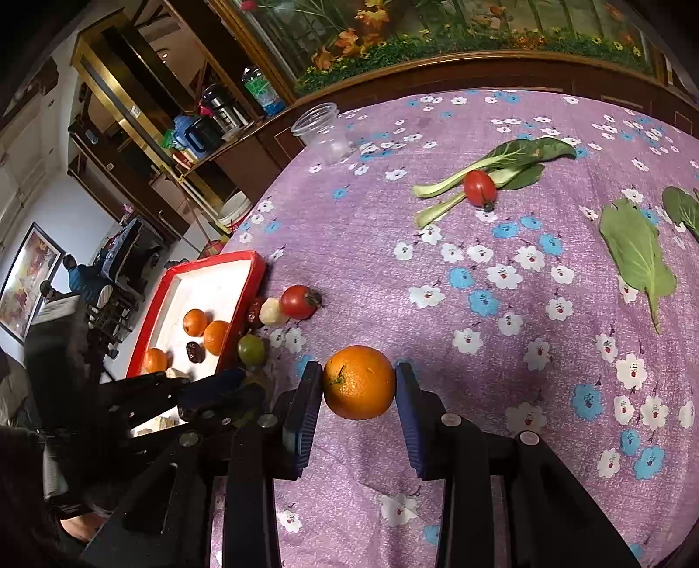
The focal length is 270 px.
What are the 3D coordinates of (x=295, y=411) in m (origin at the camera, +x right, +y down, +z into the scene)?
(-0.020, 0.037, 0.083)

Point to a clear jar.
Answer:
(321, 131)

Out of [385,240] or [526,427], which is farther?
[385,240]

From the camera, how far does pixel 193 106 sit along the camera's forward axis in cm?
129.7

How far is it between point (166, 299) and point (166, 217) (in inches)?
138.12

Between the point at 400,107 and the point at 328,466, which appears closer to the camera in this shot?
the point at 328,466

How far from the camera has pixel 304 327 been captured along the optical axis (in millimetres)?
228

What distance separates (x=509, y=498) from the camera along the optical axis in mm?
51

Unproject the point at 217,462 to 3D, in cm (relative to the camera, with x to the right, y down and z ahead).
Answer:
(-4.2, 4.9, 6.3)

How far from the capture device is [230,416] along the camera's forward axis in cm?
14.3

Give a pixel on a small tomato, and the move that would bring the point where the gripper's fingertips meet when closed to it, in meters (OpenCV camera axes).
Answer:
[479,187], offset (0.104, -0.133, 0.070)

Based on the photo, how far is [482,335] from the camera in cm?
16.1

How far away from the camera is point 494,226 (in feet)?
0.654

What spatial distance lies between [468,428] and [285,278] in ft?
0.753

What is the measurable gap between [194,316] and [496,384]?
0.973 ft

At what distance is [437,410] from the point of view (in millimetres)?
87

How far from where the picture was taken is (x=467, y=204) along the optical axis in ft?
0.735

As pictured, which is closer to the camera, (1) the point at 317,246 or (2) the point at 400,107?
(1) the point at 317,246

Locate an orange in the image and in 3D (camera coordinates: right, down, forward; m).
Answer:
(359, 382), at (0.001, 0.034, 0.108)

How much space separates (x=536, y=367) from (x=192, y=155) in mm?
1961
